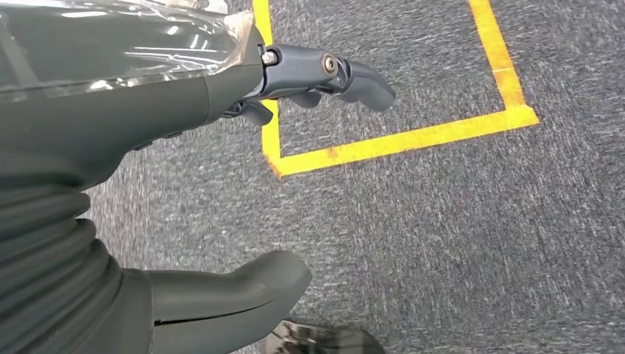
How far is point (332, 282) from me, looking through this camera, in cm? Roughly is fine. I'd say 48 centimetres.
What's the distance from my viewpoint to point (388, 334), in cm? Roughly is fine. It's roughly 45 centimetres from the lens.
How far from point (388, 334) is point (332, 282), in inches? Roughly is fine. approx 4 inches
